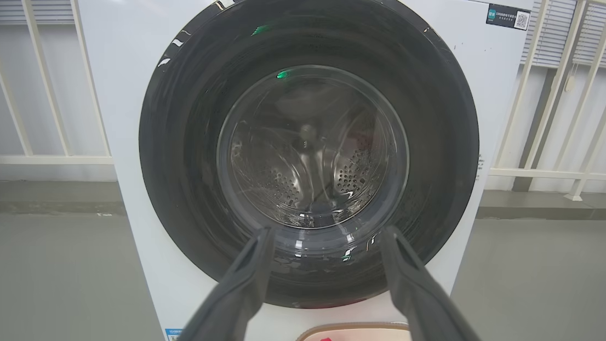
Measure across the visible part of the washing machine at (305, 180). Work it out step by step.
Real size ≈ 58.8 cm
Edges: (119, 180), (484, 180)
Size in pixels = 484 - 119 = 365 px
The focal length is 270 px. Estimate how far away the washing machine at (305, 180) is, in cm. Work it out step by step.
Depth = focal length · real size / size in pixels = 270 · 58.8 / 365 = 43.5 cm
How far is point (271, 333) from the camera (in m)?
0.553
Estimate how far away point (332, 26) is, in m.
0.318
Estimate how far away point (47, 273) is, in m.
0.760
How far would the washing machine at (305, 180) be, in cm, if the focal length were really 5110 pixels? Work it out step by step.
Depth = focal length · real size / size in pixels = 5110 · 58.8 / 365 = 823.2 cm
